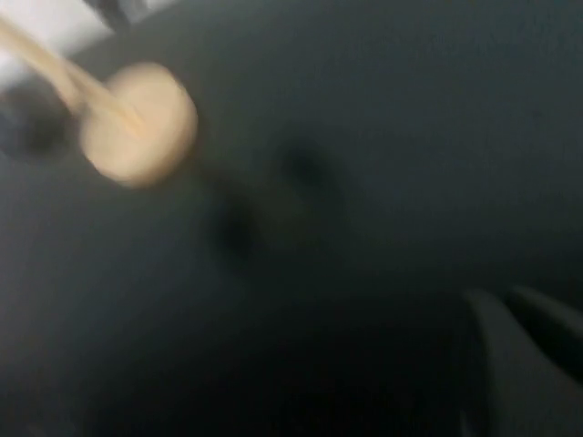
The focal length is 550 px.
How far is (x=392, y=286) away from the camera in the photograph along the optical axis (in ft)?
0.91

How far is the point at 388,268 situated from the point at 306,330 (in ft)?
0.18

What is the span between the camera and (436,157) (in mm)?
291

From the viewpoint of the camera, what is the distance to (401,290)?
0.27 meters

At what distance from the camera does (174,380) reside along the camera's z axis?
12.19 inches

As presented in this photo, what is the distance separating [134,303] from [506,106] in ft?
0.79

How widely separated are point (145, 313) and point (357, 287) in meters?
0.13

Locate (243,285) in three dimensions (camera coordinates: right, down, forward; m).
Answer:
(-0.023, 0.035, 0.312)

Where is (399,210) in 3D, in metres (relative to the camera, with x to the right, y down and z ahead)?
(0.061, -0.007, 0.289)

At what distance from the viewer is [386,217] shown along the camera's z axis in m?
0.29

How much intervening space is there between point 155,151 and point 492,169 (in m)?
0.21

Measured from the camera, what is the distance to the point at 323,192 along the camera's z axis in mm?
312

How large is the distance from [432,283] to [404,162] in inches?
2.73

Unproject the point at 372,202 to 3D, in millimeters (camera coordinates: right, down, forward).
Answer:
(48, -12, 298)

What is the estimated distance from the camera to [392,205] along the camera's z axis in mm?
292

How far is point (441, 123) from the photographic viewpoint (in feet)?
0.98

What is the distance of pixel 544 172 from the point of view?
0.27 metres

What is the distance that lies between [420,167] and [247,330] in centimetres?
12.9
